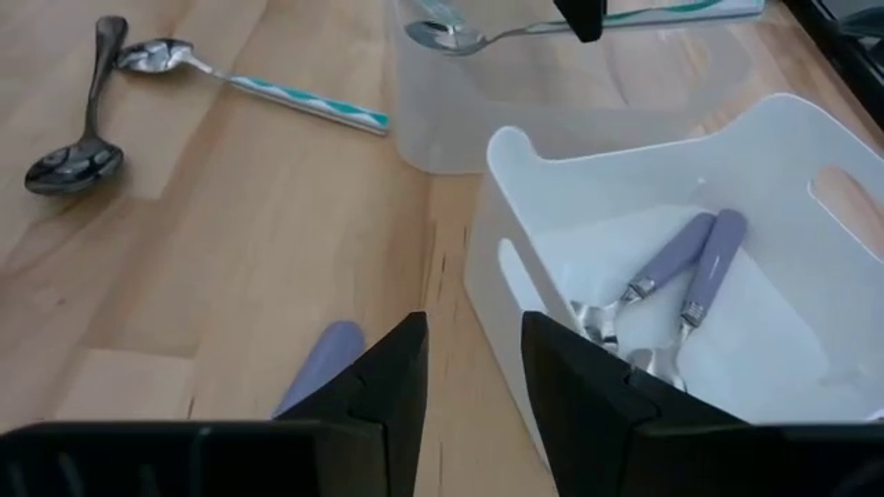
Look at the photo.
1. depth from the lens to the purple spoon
Approximately 18.7 cm.
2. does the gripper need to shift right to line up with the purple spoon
Nope.
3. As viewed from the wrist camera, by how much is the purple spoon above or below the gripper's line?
5.6 cm down in the tool frame.
